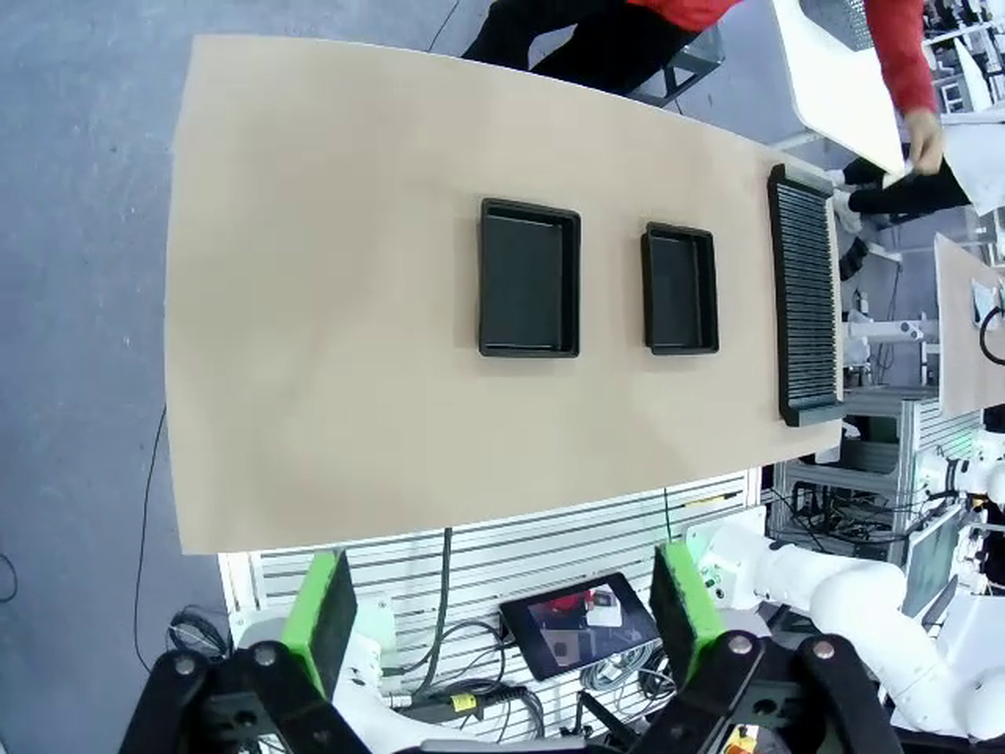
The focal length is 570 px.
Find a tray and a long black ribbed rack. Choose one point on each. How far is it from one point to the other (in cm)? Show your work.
Tray: pixel (528, 244), depth ≈ 70.7 cm
Long black ribbed rack: pixel (804, 275), depth ≈ 95.0 cm
Difference in the image plane ≈ 53.6 cm
Depth difference = 95.0 - 70.7 = 24.3 cm
Straight-line distance = √(difference in the image plane² + depth difference²) = √(53.6² + 24.3²) = 58.9 cm
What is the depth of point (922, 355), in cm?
321.5
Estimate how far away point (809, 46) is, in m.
1.042
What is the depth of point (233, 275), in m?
0.550
